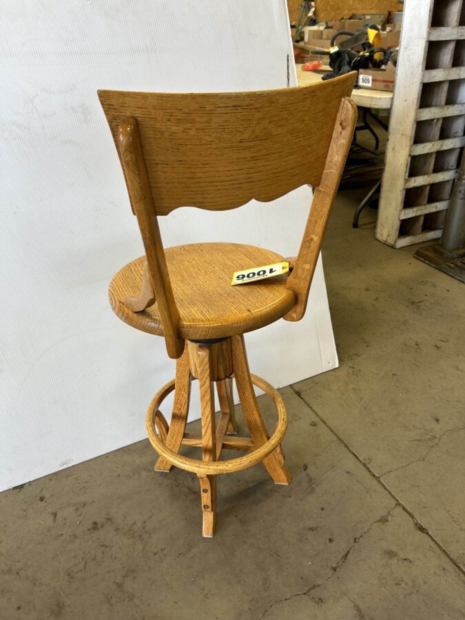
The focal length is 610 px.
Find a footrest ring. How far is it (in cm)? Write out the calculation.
Position in the image: (217, 464)
Edges: (150, 441), (284, 431)
Size in the image = √((284 − 150)² + (441 − 431)²) = 134 px
Physical size ≈ 34.6 cm
Distance = focal length × physical size ÷ size in the image = 610 × 34.6 ÷ 134 = 157.5 cm
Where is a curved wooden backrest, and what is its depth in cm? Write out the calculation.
Position in the image: (230, 163)
Edges: (128, 188), (351, 134)
Size in the image = √((351 − 128)² + (188 − 134)²) = 229 px
Physical size ≈ 42.3 cm
Distance = focal length × physical size ÷ size in the image = 610 × 42.3 ÷ 229 = 112.7 cm
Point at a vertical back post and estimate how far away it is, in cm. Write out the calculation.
Position in the image: (150, 232)
Edges: (124, 118), (178, 356)
Size in the image = √((178 − 124)² + (356 − 118)²) = 244 px
Physical size ≈ 45.3 cm
Distance = focal length × physical size ÷ size in the image = 610 × 45.3 ÷ 244 = 113.2 cm
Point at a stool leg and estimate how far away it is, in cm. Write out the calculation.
Position in the image: (208, 439)
Edges: (204, 345), (209, 536)
Size in the image = √((209 − 204)² + (536 − 345)²) = 191 px
Physical size ≈ 50.6 cm
Distance = focal length × physical size ÷ size in the image = 610 × 50.6 ÷ 191 = 161.6 cm
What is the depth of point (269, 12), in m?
1.88
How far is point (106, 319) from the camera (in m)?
1.95
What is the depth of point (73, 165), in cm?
176.3
